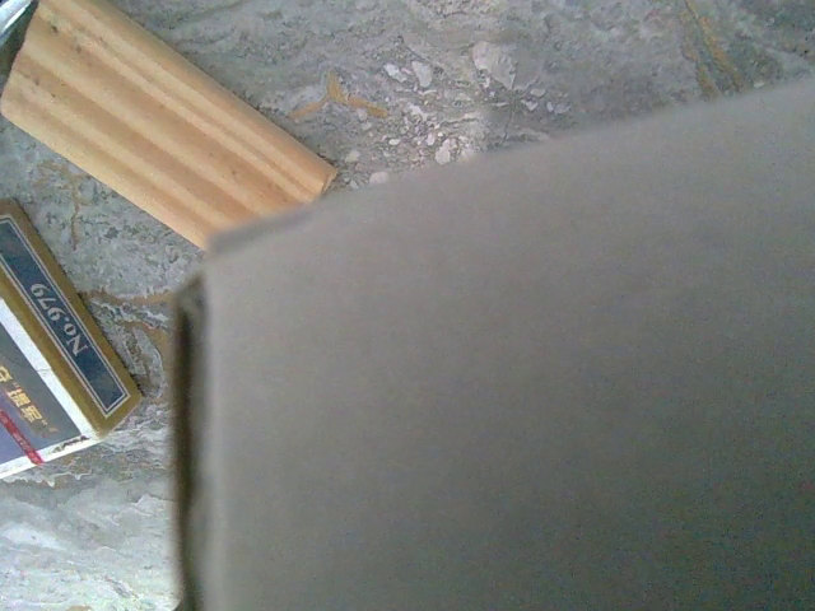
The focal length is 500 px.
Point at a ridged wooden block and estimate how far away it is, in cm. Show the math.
Location: (153, 121)
Opposite edges: (118, 192), (200, 70)
Span in pixels = √((200 - 118)² + (192 - 70)²) = 147 px
Real span ≈ 3.0 cm
Distance = focal length × real span / span in pixels = 500 × 3.0 / 147 = 10.2 cm
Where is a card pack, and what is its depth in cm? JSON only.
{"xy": [51, 358], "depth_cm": 11.3}
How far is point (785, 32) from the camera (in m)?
0.10
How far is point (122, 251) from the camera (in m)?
0.12
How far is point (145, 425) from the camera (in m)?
0.14
